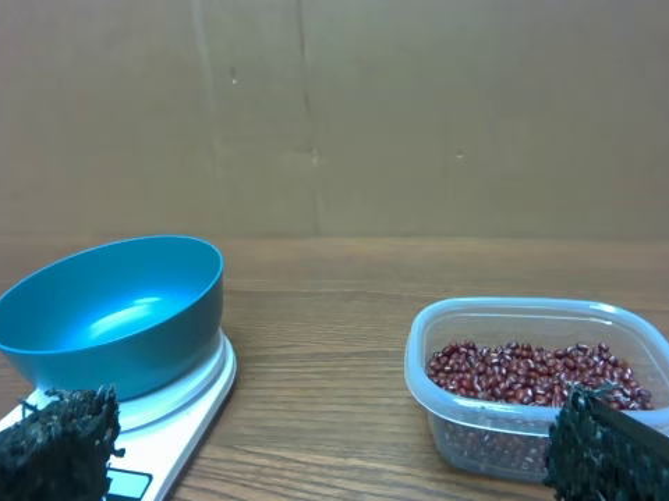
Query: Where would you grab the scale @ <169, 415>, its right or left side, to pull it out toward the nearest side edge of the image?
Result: Left.
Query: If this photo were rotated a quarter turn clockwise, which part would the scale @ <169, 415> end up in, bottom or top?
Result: Top.
